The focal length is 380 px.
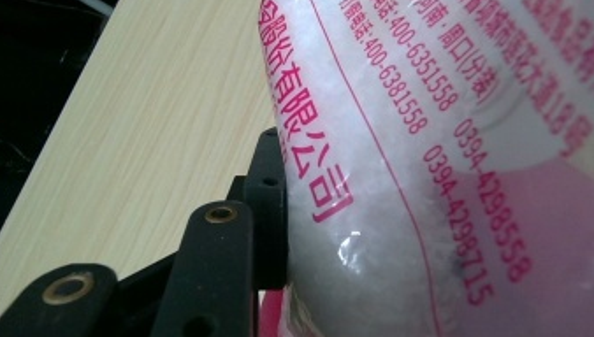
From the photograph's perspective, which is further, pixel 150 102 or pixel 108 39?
pixel 108 39

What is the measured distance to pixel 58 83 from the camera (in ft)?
5.020

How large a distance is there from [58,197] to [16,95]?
4.692ft

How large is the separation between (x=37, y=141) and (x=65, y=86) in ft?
1.023

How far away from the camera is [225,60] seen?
291mm

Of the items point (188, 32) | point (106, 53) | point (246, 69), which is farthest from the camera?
point (106, 53)

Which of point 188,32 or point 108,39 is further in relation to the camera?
point 108,39

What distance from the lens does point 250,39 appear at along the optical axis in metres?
0.279

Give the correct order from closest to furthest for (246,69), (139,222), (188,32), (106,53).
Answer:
(246,69)
(139,222)
(188,32)
(106,53)

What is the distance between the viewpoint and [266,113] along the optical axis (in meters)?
0.251

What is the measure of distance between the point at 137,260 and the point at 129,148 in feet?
0.331

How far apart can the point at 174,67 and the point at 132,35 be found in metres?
0.098

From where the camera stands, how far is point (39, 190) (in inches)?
16.54

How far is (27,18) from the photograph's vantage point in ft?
4.671

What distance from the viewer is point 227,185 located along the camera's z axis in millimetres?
255

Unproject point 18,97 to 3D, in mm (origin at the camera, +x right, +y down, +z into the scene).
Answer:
(-1070, -275, 1520)

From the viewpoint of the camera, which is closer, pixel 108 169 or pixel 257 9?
pixel 257 9

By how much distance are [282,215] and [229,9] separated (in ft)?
0.914

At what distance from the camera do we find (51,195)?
39.9 centimetres

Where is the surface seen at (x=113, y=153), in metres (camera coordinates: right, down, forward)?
(-0.163, -0.014, 0.350)

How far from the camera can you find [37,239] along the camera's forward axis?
1.288ft

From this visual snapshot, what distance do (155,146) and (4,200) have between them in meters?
1.269

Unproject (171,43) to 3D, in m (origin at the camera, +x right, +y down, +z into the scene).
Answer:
(-0.111, -0.112, 0.342)
